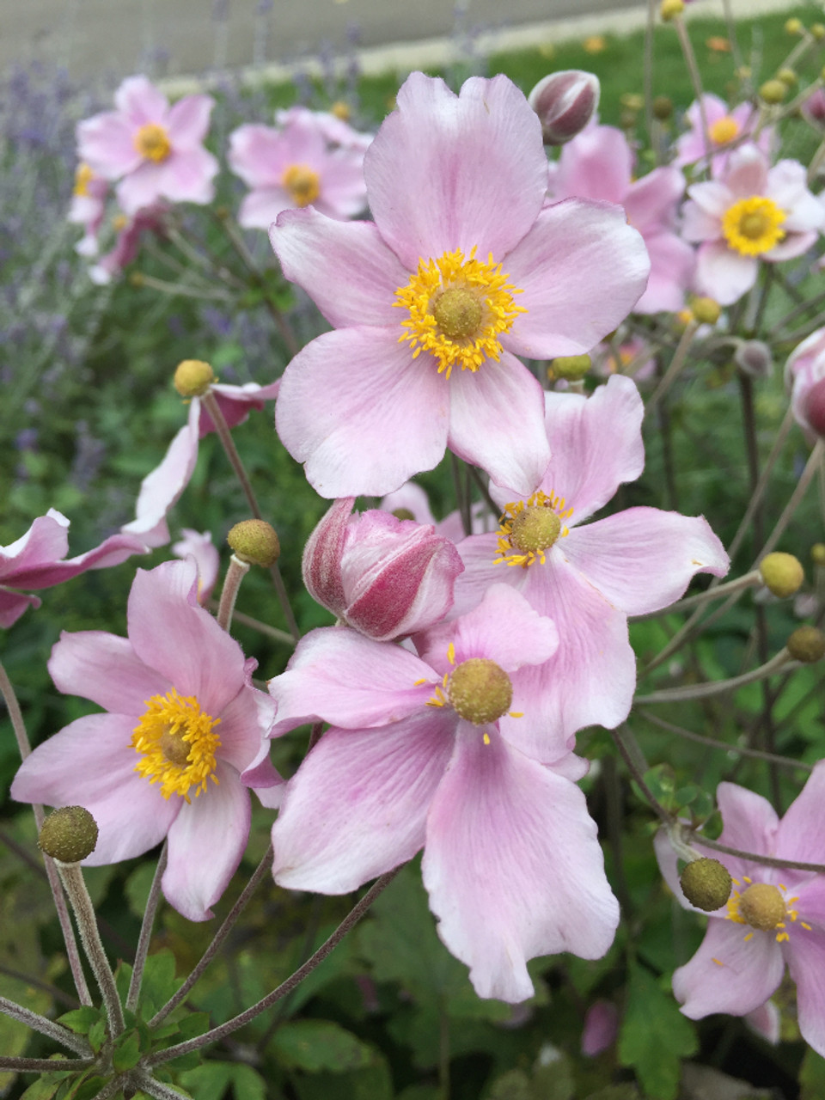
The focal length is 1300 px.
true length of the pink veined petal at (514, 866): 4.0 centimeters
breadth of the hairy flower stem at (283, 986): 0.2 centimeters
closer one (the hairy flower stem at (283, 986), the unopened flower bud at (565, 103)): the hairy flower stem
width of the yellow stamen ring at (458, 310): 2.2 centimeters
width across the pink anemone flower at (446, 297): 7.3 centimeters
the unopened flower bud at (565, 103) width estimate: 1.3 centimeters
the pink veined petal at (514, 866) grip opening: 2.6 centimeters
